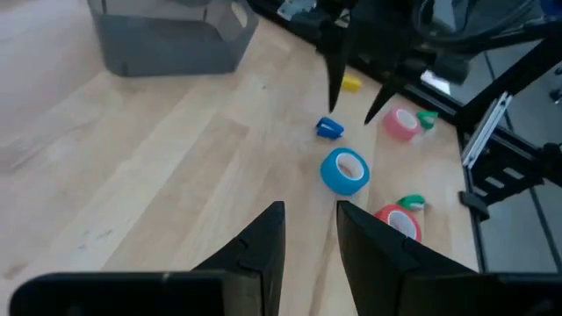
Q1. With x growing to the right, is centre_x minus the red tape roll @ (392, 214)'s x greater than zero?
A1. No.

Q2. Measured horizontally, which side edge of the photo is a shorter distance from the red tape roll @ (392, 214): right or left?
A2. Right.

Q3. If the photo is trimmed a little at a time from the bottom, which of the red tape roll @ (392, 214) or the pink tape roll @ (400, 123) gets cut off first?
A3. The red tape roll.

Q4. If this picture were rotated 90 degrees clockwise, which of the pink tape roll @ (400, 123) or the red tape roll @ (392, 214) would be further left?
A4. The red tape roll.

